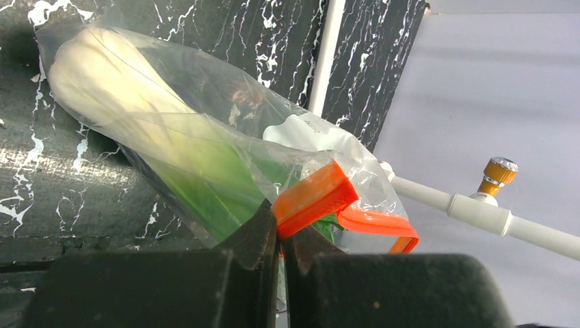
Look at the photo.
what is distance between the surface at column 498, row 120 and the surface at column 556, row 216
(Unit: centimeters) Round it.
25 centimeters.
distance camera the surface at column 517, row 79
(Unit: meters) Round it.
0.72 meters.
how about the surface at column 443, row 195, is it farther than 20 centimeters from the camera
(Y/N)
Y.
